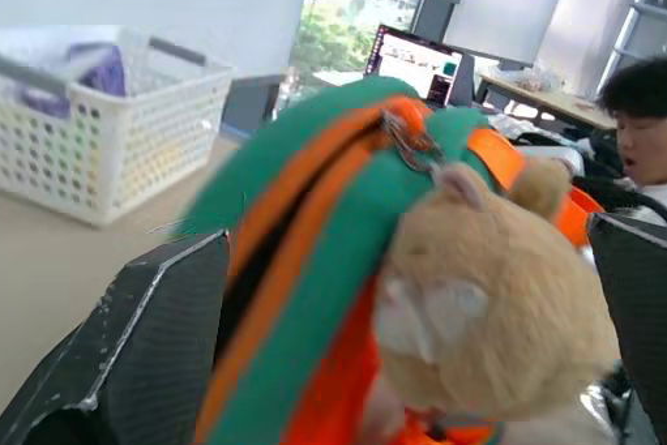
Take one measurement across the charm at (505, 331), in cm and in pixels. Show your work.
True size ≈ 7.7 cm
Opposite edges: (388, 252), (588, 387)
Apparent size = √((588 - 388)² + (387 - 252)²) = 241 px
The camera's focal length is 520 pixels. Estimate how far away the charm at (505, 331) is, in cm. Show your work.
Distance from the camera = focal length × true size / apparent size = 520 × 7.7 / 241 = 16.6 cm
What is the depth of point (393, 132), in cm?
19.1
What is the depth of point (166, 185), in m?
0.567
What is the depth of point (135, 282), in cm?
7.1
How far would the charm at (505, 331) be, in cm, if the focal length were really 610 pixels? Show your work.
Distance from the camera = focal length × true size / apparent size = 610 × 7.7 / 241 = 19.5 cm
